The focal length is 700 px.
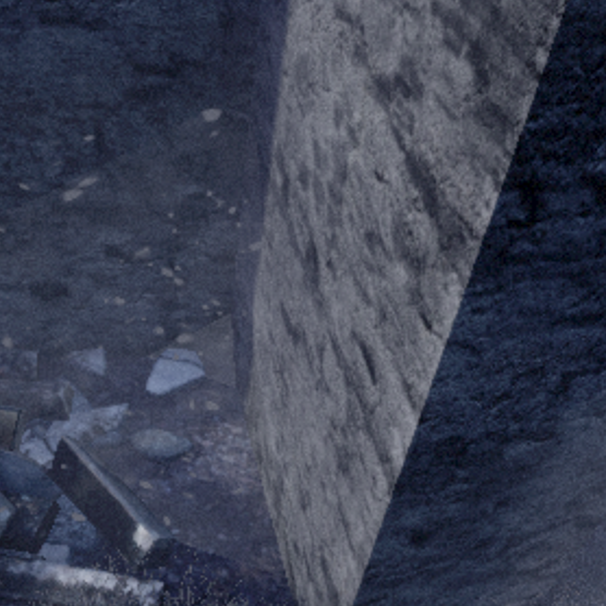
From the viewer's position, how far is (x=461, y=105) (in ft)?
5.79

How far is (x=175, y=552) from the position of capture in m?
3.79

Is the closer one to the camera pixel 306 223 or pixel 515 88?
pixel 515 88

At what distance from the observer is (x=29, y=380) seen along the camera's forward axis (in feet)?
14.5

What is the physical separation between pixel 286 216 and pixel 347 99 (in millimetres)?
941

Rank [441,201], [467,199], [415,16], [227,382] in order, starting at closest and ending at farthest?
[467,199] → [441,201] → [415,16] → [227,382]

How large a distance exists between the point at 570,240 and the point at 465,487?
104cm

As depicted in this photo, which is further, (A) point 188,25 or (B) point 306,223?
(A) point 188,25

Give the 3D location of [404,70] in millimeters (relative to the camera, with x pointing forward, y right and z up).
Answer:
(2084, 313, 676)

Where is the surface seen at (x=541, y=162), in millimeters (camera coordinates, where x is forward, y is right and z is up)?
(1572, 559, 323)

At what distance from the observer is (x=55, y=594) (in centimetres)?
332

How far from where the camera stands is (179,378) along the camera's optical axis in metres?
4.74

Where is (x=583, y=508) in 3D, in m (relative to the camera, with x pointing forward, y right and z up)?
(2.75, 1.19, -0.88)

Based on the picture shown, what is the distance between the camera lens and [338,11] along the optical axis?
8.54 feet

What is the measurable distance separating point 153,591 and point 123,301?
196 centimetres

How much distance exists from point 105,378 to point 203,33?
7.32 ft

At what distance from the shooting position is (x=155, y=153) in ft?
13.4

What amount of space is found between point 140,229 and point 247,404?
48.2 inches

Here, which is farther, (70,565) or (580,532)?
(70,565)

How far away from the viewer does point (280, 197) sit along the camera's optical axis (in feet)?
11.5

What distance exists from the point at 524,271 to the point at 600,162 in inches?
13.1

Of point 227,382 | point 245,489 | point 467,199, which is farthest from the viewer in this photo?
point 227,382

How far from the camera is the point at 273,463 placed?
390 centimetres
